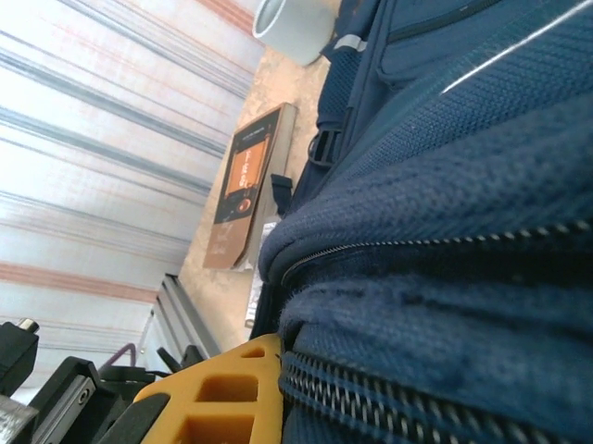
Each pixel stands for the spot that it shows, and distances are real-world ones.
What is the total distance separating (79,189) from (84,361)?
1.699ft

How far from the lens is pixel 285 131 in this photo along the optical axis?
44.3 cm

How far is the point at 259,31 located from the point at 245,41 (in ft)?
0.775

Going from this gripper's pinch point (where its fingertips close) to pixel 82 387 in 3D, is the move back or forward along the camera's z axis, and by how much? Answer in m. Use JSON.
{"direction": "forward", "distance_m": 0.048}

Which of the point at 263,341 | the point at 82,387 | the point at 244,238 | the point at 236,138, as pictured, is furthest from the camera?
the point at 236,138

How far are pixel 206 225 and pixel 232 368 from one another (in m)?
0.538

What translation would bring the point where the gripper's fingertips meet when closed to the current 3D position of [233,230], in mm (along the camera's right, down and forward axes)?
(-82, -23, 362)

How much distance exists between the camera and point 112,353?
67.5 cm

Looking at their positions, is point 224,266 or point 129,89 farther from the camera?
point 129,89

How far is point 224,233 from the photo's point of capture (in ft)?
1.584

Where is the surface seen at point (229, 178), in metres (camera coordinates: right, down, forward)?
(-0.100, -0.061, 0.526)

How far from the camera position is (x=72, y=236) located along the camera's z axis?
592 millimetres

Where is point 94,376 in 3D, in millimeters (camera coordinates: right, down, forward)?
(-85, 65, 150)

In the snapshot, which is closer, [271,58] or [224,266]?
[224,266]

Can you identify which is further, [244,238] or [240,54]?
[240,54]

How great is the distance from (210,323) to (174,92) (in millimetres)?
389

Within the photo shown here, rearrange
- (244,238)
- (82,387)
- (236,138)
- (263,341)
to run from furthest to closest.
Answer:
(236,138), (244,238), (82,387), (263,341)

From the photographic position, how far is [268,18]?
443 millimetres

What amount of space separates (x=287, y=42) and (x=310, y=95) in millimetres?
66

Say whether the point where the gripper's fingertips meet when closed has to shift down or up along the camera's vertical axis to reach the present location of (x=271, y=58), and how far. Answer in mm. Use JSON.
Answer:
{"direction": "up", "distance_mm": 291}

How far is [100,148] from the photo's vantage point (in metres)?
0.579

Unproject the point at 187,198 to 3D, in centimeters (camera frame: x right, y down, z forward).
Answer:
(-20.4, -4.2, 66.9)

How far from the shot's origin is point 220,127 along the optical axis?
665 mm

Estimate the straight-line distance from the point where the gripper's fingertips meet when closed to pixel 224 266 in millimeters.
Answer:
363

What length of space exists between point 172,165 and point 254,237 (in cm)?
30.8

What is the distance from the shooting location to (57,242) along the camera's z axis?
22.97 inches

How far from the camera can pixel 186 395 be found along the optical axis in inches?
2.47
